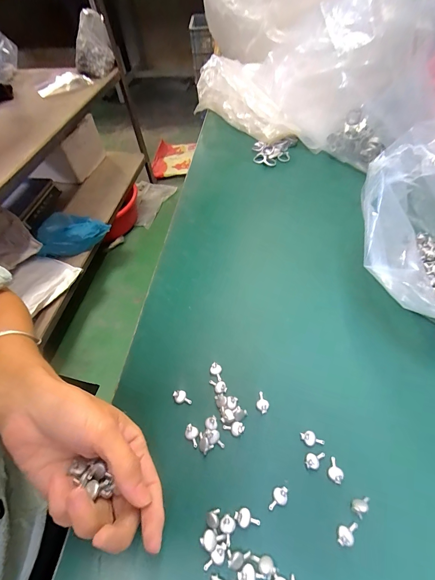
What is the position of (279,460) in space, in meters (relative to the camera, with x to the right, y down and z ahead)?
(0.049, 0.135, 0.219)

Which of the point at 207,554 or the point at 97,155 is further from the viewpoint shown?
the point at 97,155

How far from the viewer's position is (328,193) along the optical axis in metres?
0.415

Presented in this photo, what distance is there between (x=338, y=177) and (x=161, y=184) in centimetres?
147.9

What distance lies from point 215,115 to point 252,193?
0.294m

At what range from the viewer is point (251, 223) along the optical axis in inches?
16.06

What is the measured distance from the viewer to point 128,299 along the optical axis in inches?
46.71

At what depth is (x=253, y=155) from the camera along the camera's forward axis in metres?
0.505

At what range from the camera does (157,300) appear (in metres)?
0.326

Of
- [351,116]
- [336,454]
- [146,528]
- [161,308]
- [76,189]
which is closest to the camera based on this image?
[146,528]

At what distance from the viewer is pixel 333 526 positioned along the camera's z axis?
19.1 cm

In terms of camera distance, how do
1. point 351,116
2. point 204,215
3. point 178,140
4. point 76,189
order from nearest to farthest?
point 204,215 < point 351,116 < point 76,189 < point 178,140

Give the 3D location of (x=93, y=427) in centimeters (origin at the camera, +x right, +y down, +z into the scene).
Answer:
(-8.2, 9.0, 18.3)

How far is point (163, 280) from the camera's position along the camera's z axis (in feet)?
1.124

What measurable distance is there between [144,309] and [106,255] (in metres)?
1.209

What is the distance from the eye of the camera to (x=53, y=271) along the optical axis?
1.075 meters

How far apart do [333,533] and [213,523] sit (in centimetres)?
8.3

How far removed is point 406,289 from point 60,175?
165.0 cm

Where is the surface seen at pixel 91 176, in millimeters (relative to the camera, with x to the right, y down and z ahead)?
(-649, -585, 1489)

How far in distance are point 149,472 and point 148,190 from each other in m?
1.736

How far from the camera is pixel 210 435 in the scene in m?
0.228

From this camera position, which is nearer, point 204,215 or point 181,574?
point 181,574

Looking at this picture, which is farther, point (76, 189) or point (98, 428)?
point (76, 189)
